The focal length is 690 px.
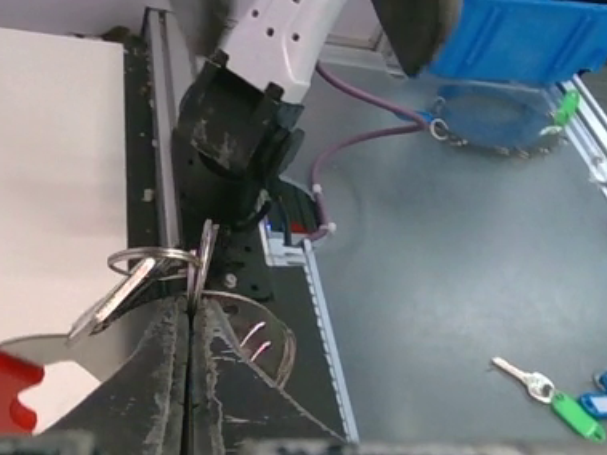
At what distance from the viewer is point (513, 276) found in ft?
2.233

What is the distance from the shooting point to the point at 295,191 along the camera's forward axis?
0.656m

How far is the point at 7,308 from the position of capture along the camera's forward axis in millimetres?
483

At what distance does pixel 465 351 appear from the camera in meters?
0.596

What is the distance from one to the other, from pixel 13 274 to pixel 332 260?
271 millimetres

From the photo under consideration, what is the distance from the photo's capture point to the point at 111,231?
56.4cm

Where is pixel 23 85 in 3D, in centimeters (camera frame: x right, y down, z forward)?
(-27.6, -14.0, 64.4)

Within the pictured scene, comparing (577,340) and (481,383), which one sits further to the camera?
(577,340)

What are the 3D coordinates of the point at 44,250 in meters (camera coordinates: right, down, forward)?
(-0.208, 0.019, 0.527)

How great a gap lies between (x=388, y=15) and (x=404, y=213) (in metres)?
0.565

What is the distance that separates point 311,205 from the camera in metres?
0.649

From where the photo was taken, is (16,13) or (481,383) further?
(16,13)

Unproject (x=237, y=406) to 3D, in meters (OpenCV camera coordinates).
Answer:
(-0.009, 0.023, 0.088)

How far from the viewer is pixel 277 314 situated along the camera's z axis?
55.4 cm

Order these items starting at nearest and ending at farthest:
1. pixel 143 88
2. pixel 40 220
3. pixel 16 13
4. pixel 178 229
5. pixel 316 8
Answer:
pixel 316 8 < pixel 40 220 < pixel 178 229 < pixel 143 88 < pixel 16 13

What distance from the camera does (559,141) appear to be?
2.853 feet

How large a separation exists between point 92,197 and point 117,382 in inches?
20.22

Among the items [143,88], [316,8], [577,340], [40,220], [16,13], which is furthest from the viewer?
[16,13]

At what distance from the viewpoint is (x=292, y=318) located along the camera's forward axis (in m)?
0.558

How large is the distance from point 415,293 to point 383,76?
0.329m

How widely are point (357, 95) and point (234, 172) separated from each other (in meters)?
0.326

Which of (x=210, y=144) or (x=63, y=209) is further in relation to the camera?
(x=63, y=209)

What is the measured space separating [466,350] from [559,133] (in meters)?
0.392
